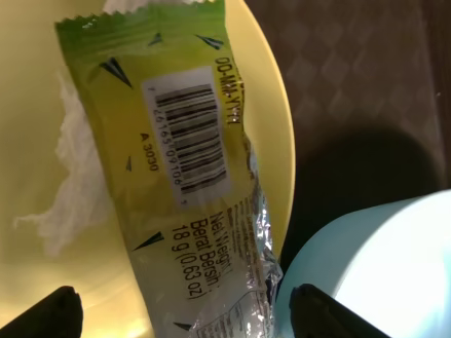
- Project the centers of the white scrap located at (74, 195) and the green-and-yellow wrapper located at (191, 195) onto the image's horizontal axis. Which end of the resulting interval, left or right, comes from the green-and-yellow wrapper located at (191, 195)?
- Right.
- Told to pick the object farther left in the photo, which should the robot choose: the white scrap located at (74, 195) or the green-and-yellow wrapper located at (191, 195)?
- The white scrap.
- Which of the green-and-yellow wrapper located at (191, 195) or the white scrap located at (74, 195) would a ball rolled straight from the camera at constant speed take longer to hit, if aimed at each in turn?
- The white scrap.
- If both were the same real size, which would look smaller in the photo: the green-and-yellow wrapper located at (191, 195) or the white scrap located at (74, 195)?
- The white scrap.
